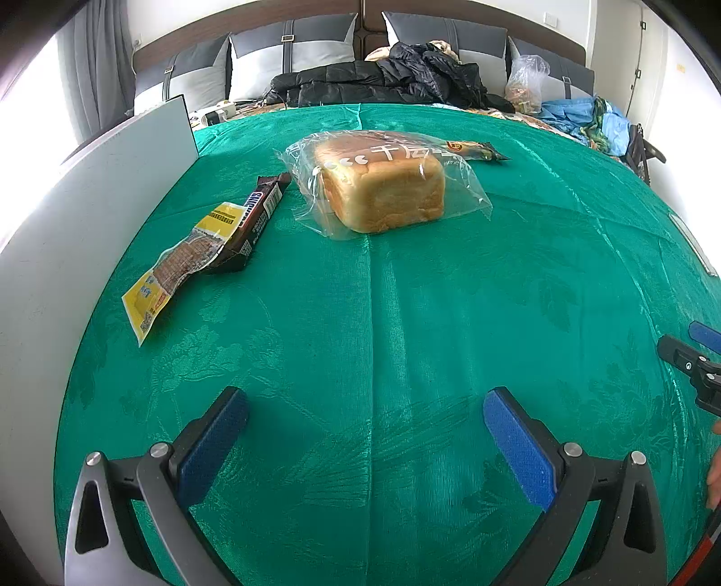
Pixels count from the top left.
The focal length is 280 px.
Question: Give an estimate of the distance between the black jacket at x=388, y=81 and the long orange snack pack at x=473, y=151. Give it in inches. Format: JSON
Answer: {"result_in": 29.1}

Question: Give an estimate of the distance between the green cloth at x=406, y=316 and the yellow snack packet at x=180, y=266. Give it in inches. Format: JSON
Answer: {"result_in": 5.2}

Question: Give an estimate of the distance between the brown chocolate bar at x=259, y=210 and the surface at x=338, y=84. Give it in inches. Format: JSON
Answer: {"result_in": 32.2}

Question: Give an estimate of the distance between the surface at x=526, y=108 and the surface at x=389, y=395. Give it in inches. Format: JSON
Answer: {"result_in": 51.7}

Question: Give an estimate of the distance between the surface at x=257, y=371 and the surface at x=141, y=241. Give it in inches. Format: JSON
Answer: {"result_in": 7.1}

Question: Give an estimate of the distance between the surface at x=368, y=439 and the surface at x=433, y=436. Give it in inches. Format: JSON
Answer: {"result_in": 1.0}

